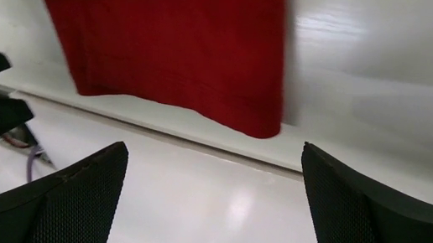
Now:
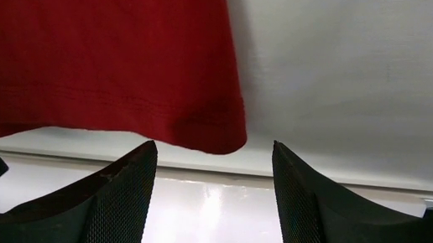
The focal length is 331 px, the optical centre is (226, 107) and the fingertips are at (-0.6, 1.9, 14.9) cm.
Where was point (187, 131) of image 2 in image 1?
[235, 115]
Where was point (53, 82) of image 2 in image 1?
[143, 60]
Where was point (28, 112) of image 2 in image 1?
[117, 80]
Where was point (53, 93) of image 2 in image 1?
[141, 69]
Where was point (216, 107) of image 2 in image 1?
[261, 100]
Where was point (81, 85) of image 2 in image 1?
[164, 67]
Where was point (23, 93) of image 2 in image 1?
[118, 65]
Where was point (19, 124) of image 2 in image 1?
[109, 88]
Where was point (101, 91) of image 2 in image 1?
[177, 74]
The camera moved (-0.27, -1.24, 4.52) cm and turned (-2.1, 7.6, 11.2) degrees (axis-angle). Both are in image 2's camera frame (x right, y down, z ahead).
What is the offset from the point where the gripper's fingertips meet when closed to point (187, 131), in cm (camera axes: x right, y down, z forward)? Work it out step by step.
In image 1: (235, 115)
Lens distortion: small
With the camera's turn undone = (235, 115) rotated by (2.1, -7.6, -11.2) degrees = (191, 105)
Disparity in y = 105 - 131 = -26 px
Pixels from centre = 105 - 107 = -2 px
Depth = (focal length · move down - pixels from centre · move ahead) / disparity = (331 · (-1.24) - (-2) · 4.52) / (-26) = (-410.44 - (-9.04)) / (-26) = -401.4 / (-26) = 15.4 cm
Right of the camera = (x - centre x) · depth / focal length = (187 - 226) · 15.4 / 331 = -1.8 cm
Down from the camera = (y - centre y) · depth / focal length = (131 - 107) · 15.4 / 331 = 1.1 cm
From the fingertips = (right, down, depth) - fingertips = (-1.8, 1.1, 15.4) - (-0.6, 1.9, 14.9) = (-1.2, -0.8, 0.5) cm
Between the fingers? maybe
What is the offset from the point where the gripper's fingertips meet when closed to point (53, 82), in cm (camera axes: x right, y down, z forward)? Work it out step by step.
In image 1: (143, 60)
Lens distortion: small
With the camera's turn undone = (143, 60) rotated by (2.1, -7.6, -11.2) degrees = (85, 68)
Disparity in x = 85 - 53 = 32 px
Pixels from centre = 85 - 226 = -141 px
Depth = (focal length · move right - pixels from centre · move ahead) / disparity = (331 · (-0.27) - (-141) · 4.52) / 32 = (-89.37 - (-637.32)) / 32 = 547.95 / 32 = 17.1 cm
Right of the camera ≈ -9.1 cm
Down from the camera ≈ -1.3 cm
From the fingertips = (right, down, depth) - fingertips = (-9.1, -1.3, 17.1) - (-0.6, 1.9, 14.9) = (-8.5, -3.2, 2.2) cm
Between the fingers? no
